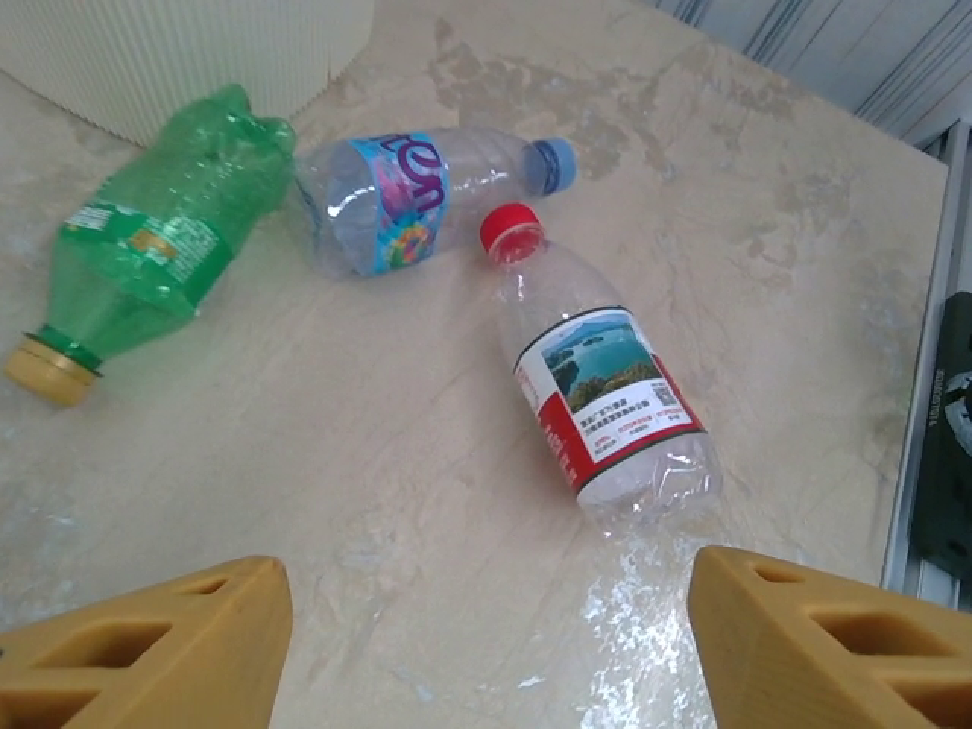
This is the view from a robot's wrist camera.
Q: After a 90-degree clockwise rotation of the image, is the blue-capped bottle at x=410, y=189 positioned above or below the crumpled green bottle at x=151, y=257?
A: below
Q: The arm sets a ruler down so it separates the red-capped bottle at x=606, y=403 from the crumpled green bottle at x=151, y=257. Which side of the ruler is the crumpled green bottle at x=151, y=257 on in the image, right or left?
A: left
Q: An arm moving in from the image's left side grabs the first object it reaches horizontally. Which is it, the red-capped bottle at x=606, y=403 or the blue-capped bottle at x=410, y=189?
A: the blue-capped bottle
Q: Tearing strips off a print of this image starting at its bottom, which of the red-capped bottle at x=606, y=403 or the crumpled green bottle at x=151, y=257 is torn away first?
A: the red-capped bottle
